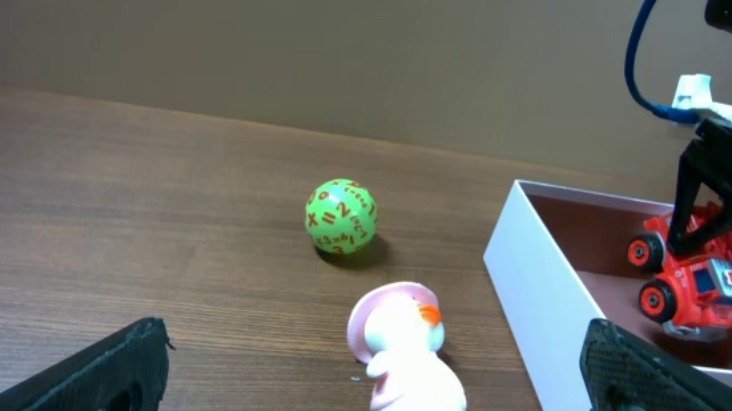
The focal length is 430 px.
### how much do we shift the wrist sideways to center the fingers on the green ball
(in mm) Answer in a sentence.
I need to move sideways to line up with the green ball, and the move is 29 mm to the left.

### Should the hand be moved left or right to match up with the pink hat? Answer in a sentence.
To bring the tool in line with the pink hat, nudge it right.

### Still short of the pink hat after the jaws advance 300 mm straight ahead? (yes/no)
No.

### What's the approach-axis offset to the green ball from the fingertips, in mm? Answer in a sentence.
The along-axis distance from the fingertips to the green ball works out to 237 mm.

